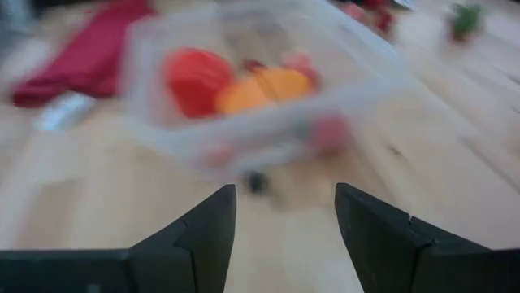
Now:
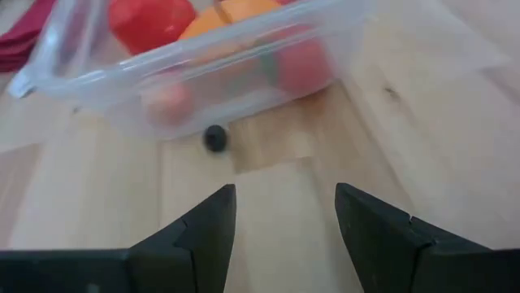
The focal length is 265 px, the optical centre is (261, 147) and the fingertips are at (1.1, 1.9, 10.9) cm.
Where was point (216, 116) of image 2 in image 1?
[254, 163]
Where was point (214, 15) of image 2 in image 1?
[255, 86]
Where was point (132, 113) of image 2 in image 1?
[192, 158]
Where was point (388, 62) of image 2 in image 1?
[389, 126]
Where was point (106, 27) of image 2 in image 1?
[159, 82]
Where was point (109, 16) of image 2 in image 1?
[166, 75]
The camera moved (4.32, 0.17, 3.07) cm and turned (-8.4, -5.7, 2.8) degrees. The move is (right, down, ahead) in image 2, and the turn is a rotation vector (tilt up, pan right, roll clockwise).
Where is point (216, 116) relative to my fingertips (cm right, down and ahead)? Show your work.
Same point in image 1: (254, 163)
Lens distortion: small
Without the rotation = (254, 163) rotated by (8.4, 5.7, -2.8) degrees = (280, 124)
Disparity in x = 280 - 216 = 64 px
Pixels from centre = 280 - 261 = 19 px
Depth = (focal length · move right - pixels from centre · move ahead) / disparity = (265 · 4.32 - 19 · 3.07) / 64 = (1144.8 - 58.33) / 64 = 1086.47 / 64 = 17.0 cm
Right of the camera = (x - centre x) · depth / focal length = (216 - 261) · 17.0 / 265 = -2.9 cm
Down from the camera = (y - centre y) · depth / focal length = (116 - 147) · 17.0 / 265 = -2.0 cm
From the fingertips = (right, down, depth) - fingertips = (-2.9, -2.0, 17.0) - (1.1, 1.9, 10.9) = (-4.0, -3.9, 6.1) cm
If I closed now, would that point be between the fingertips? no
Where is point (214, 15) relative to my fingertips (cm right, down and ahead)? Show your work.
Same point in image 1: (255, 86)
Lens distortion: small
Without the rotation = (255, 86) rotated by (8.4, 5.7, -2.8) degrees = (278, 43)
Disparity in x = 278 - 214 = 64 px
Pixels from centre = 278 - 261 = 17 px
Depth = (focal length · move right - pixels from centre · move ahead) / disparity = (265 · 4.32 - 17 · 3.07) / 64 = (1144.8 - 52.19) / 64 = 1092.61 / 64 = 17.1 cm
Right of the camera = (x - centre x) · depth / focal length = (214 - 261) · 17.1 / 265 = -3.0 cm
Down from the camera = (y - centre y) · depth / focal length = (15 - 147) · 17.1 / 265 = -8.5 cm
From the fingertips = (right, down, depth) - fingertips = (-3.0, -8.5, 17.1) - (1.1, 1.9, 10.9) = (-4.1, -10.4, 6.2) cm
If I closed now, would that point be between the fingertips? no
